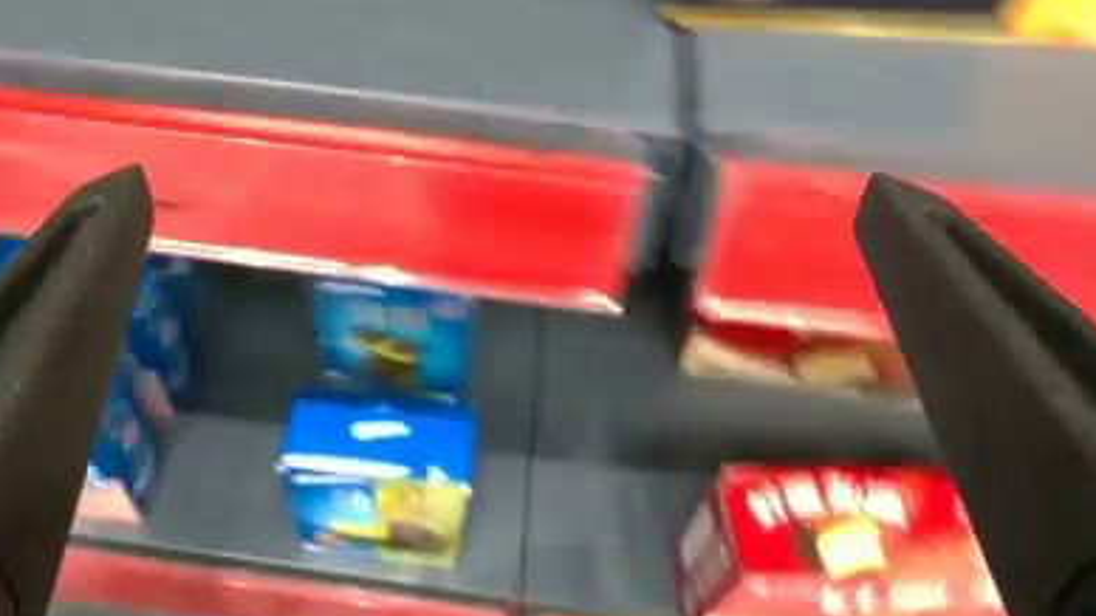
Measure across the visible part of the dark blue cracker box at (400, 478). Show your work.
True size ~ 9.5 cm
Opposite edges: (281, 462), (469, 488)
Apparent size = sqrt((469 - 281)**2 + (488 - 462)**2) = 190 px
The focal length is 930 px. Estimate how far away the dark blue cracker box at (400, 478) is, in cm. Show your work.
Depth = focal length * true size / apparent size = 930 * 9.5 / 190 = 46.5 cm
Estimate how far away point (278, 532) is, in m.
0.566
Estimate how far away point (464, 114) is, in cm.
22.5
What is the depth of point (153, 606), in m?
0.587
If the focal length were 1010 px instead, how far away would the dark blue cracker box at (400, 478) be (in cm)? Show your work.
Depth = focal length * true size / apparent size = 1010 * 9.5 / 190 = 50.5 cm
